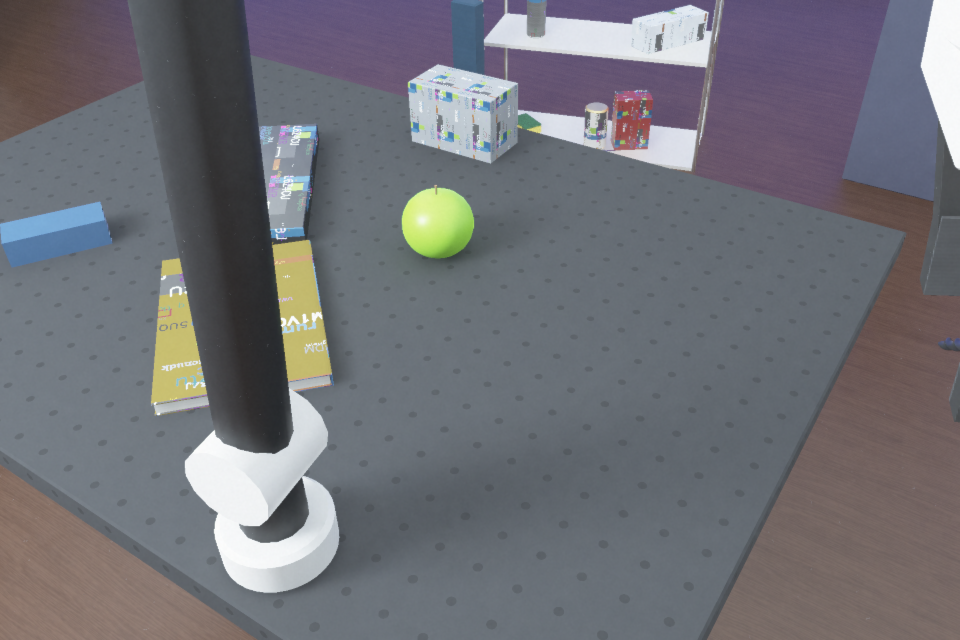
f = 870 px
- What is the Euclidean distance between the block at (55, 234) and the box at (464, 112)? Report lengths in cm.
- About 47.8 cm
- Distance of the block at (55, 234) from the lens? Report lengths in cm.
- About 91.5 cm
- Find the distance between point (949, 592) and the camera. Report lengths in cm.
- About 137.5 cm
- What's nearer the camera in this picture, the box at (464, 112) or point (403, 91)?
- The box at (464, 112)
